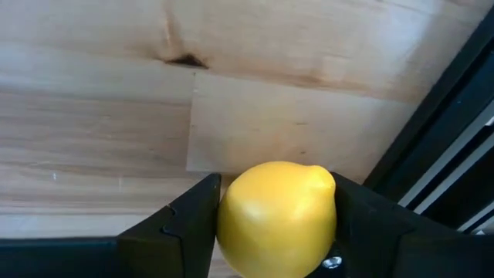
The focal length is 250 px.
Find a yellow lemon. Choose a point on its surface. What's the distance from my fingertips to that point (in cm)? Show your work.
Where the fingertips would meet: at (276, 182), depth ≈ 10.9 cm
Yellow lemon: at (277, 216), depth ≈ 7.8 cm
Ahead = object depth - fingertip depth = 7.8 - 10.9 = -3.1 cm
Right of the fingertips ≈ -0.3 cm
Down from the fingertips ≈ 0.6 cm
Total distance = √(ahead² + right² + down²) = √((-3.1)² + (-0.3)² + 0.6²) = 3.2 cm
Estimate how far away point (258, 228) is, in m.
0.078
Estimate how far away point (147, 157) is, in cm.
9.7
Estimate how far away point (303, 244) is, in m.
0.079
